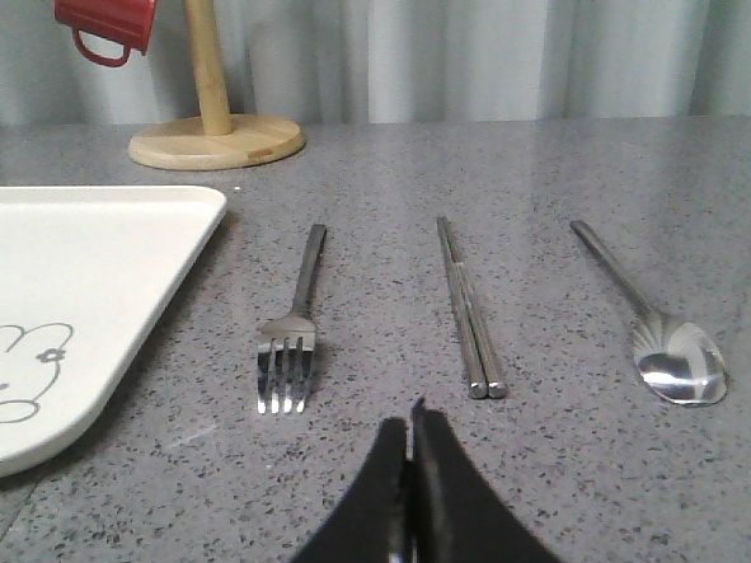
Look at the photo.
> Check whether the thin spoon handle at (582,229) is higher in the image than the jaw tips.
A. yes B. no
A
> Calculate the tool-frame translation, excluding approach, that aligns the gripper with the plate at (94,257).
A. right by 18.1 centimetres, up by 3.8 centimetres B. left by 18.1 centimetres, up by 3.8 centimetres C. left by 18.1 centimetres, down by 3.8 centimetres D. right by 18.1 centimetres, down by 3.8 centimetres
C
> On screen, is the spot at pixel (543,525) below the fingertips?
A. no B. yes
B
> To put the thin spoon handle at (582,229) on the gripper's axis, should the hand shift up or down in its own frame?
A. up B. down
B
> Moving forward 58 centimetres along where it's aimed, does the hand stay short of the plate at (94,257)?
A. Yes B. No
B
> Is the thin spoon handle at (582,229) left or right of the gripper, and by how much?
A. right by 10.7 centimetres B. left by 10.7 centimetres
A
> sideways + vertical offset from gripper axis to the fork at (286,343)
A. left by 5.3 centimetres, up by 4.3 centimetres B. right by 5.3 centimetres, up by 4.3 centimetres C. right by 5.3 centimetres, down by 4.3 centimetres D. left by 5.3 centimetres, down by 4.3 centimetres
D
